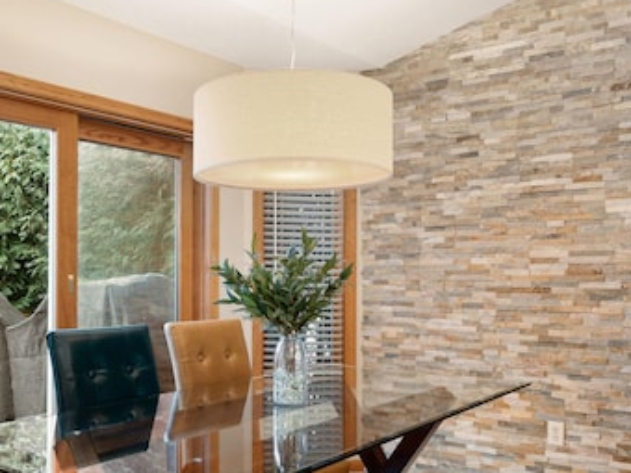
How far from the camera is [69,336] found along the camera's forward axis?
2.35 metres

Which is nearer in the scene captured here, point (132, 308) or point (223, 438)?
point (223, 438)

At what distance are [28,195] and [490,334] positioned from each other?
2470 mm

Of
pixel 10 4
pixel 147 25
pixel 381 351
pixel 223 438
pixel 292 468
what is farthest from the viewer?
pixel 381 351

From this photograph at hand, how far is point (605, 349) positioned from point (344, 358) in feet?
4.85

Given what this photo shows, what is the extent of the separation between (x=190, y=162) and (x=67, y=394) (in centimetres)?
188

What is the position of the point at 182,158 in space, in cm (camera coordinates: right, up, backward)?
(-75, 43, -388)

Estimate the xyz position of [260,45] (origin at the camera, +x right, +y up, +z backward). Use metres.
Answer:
(-0.31, 1.04, -3.84)

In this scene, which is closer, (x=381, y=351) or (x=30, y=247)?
(x=30, y=247)

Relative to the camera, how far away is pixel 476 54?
3.97m

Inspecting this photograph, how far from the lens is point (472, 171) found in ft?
12.9

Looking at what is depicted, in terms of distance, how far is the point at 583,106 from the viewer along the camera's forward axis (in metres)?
3.62

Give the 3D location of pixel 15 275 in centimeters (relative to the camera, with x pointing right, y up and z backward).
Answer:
(-134, -17, -300)

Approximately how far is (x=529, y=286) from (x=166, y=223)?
1981 millimetres

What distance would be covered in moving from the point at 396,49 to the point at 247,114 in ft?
7.70

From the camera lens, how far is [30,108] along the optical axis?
3.03 metres

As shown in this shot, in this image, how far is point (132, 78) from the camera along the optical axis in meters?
3.41

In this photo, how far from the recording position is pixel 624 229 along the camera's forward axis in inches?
137

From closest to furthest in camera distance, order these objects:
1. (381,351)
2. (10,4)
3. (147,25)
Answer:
(10,4)
(147,25)
(381,351)

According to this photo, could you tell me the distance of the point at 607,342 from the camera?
3.47 m

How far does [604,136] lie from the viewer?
355cm

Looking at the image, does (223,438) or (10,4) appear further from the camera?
(10,4)

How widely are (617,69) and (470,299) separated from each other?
4.43 feet
